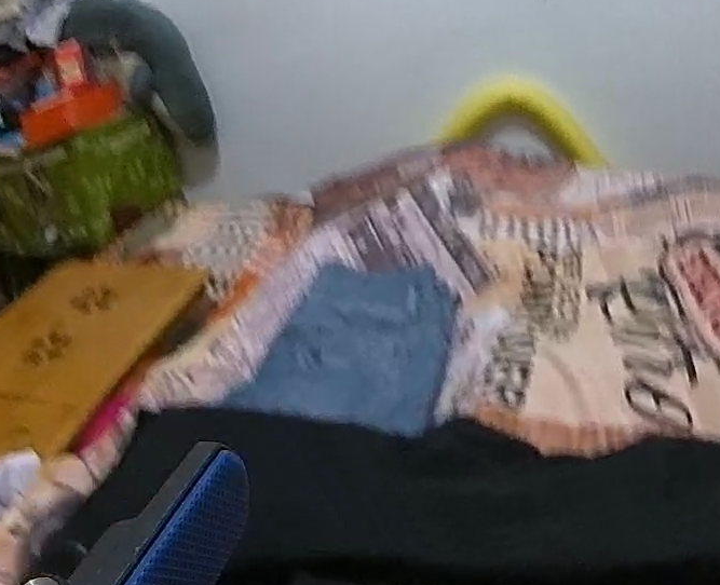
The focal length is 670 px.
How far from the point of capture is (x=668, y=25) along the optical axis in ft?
4.523

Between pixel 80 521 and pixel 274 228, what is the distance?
79.9 cm

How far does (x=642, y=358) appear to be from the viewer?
526 mm

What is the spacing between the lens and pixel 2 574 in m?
0.430

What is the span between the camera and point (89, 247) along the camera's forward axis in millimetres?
1656

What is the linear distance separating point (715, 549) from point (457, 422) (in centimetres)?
21.5

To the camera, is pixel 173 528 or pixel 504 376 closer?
pixel 173 528

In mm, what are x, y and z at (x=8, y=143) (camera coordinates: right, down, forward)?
(-946, -367, 1550)

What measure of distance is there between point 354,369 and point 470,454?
0.714 feet

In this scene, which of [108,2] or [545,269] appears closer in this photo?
[545,269]

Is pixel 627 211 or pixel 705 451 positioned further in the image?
pixel 627 211

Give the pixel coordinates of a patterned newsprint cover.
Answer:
(705, 331)

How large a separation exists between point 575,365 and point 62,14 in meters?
1.702

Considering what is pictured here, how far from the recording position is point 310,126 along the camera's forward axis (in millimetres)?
1803

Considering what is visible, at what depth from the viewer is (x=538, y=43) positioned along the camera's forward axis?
1509 mm

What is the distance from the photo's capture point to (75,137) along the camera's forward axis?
1.532m

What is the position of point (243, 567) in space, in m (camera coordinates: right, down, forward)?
(-0.079, 0.168, 0.387)

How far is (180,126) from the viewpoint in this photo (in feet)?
5.941
